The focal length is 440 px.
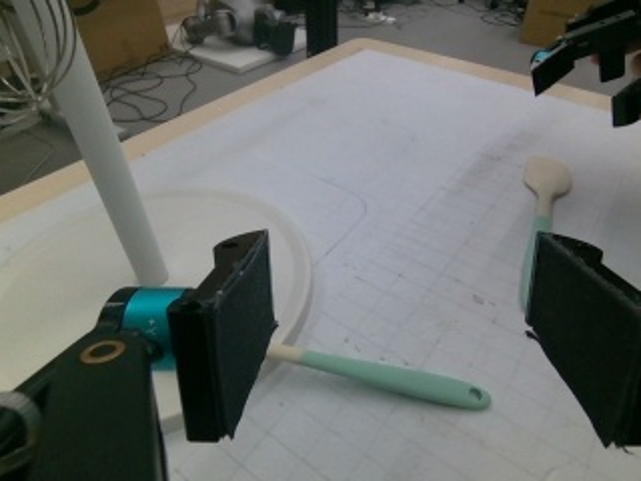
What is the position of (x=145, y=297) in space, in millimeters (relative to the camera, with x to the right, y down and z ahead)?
(-32, 11, 84)

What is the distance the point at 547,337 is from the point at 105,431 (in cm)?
8.6

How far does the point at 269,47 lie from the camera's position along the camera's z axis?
2.39 m

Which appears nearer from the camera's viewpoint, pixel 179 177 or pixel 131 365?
pixel 131 365

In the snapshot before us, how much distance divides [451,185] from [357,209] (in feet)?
0.31

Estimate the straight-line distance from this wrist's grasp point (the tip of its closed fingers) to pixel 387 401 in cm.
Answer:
15.0

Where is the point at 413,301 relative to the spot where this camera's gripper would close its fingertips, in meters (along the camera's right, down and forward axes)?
(0.044, 0.034, 0.177)

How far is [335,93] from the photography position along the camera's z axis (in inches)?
21.50

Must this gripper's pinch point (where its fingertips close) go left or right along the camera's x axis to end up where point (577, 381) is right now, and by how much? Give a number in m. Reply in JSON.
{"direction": "right", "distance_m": 0.030}

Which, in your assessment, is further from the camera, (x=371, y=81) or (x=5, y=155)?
(x=5, y=155)

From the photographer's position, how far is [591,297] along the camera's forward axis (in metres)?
0.08

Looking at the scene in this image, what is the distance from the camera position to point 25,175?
1601 millimetres

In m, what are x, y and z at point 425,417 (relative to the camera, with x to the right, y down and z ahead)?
(0.057, 0.095, 0.229)

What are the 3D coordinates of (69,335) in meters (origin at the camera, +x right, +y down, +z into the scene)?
(-0.145, 0.055, 0.266)

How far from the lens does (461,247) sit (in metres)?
0.33

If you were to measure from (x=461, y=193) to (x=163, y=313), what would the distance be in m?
0.34

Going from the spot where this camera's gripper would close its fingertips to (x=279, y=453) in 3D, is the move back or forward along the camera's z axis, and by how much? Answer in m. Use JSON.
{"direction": "forward", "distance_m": 0.107}

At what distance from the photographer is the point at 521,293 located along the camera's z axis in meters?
0.29

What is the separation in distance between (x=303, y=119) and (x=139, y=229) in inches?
10.84

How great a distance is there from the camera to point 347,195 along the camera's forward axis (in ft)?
1.25

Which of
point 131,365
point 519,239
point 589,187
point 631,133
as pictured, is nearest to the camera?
point 131,365

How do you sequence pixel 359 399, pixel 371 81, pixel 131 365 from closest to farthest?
pixel 131 365
pixel 359 399
pixel 371 81

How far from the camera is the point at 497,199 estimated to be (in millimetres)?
372

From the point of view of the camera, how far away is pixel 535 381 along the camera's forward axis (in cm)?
24.1

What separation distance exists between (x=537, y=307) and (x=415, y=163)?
0.33 m

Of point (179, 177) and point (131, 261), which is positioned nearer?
point (131, 261)
